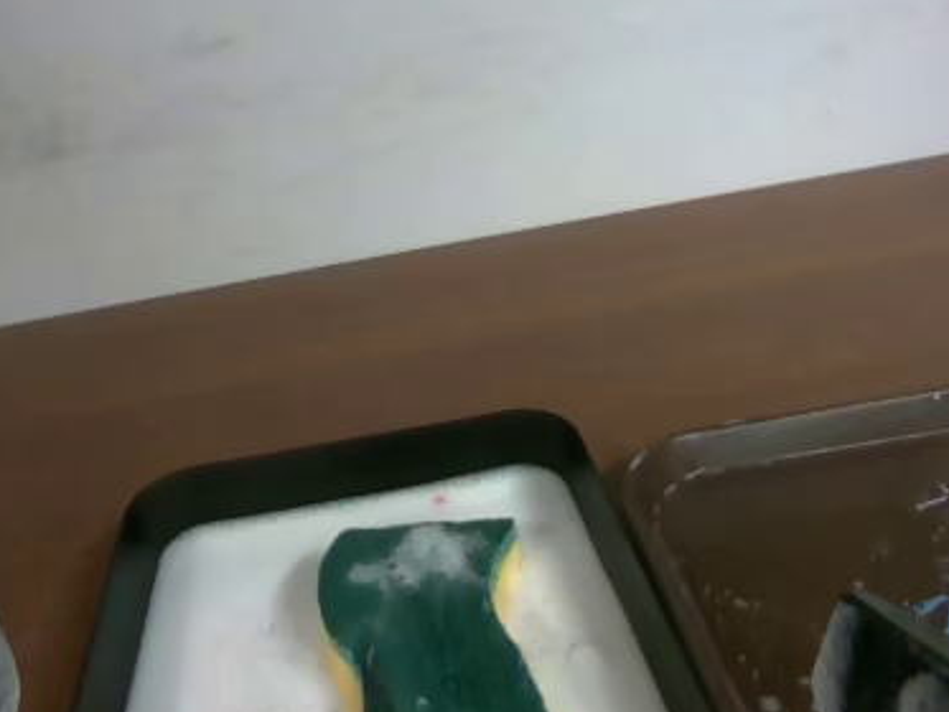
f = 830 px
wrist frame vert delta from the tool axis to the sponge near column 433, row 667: down 0.131 m
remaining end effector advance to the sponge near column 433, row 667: 0.118 m
